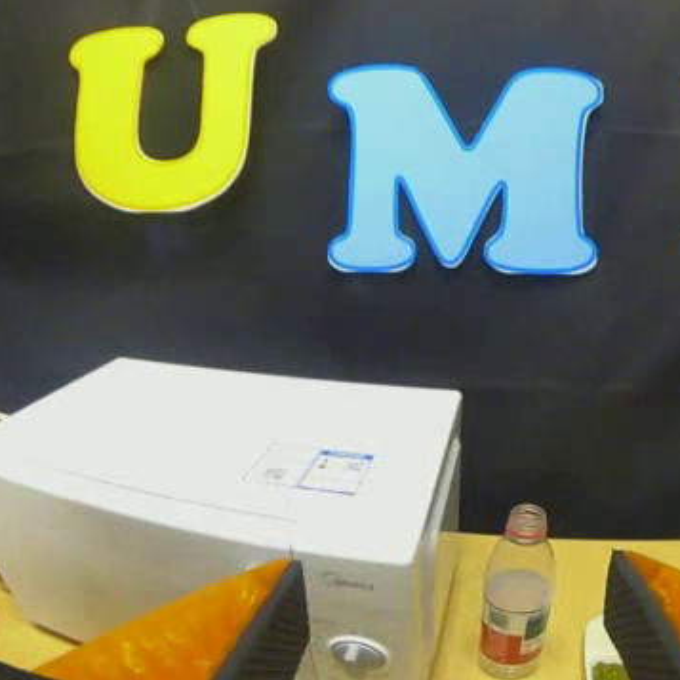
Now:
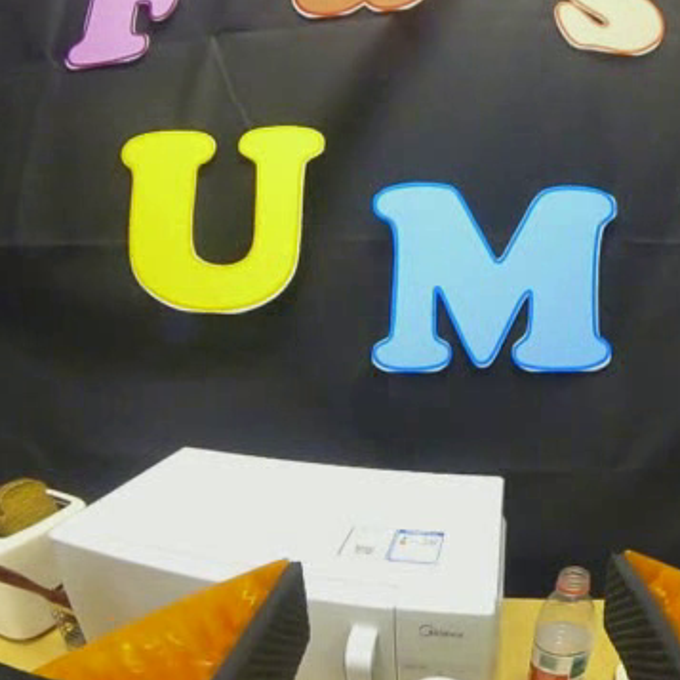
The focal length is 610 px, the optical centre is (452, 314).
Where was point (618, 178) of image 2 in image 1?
[605, 62]
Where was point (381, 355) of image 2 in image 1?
[338, 253]
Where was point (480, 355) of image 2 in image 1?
[449, 253]
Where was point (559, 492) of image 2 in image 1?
[537, 413]
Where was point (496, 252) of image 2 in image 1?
[465, 139]
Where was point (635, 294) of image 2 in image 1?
[625, 189]
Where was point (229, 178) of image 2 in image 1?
[176, 70]
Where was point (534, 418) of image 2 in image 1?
[510, 327]
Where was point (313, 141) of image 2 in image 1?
[264, 27]
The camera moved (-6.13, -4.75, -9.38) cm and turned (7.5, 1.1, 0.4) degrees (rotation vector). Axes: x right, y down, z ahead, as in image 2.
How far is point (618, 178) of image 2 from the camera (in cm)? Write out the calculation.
In image 1: (605, 62)
Lens distortion: too large to triangulate
Estimated depth ≈ 85.7 cm
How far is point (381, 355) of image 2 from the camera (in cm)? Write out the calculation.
In image 1: (338, 253)
Lens distortion: too large to triangulate
Estimated depth ≈ 86.8 cm
